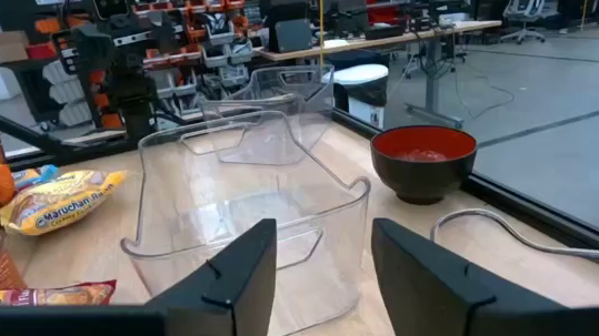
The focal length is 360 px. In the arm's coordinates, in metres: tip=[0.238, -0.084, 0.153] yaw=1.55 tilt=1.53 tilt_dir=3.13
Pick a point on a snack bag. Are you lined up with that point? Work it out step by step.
Snack bag: at (50, 205)
Going straight down, the gripper lands: below the picture
Offset right in the picture ~ -0.309 m
Offset up in the picture ~ 0.276 m
Picture right, in the arm's axes = (cos(yaw), sin(yaw)) = (cos(1.55), sin(1.55)) = (0.021, 1.000)
Picture up, in the arm's axes = (-sin(yaw), cos(yaw)) = (-1.000, 0.021)
Move = offset right * picture right + offset up * picture up = -0.309 * (0.021, 1.000) + 0.276 * (-1.000, 0.021) = (-0.282, -0.303) m
Goal = tip + move = (0.238, -0.084) + (-0.282, -0.303) = (-0.044, -0.387) m
Length of the move = sqrt((-0.282)**2 + (-0.303)**2) = 0.414 m
Lined up (within 0.02 m)? 0.414 >= 0.02, so no
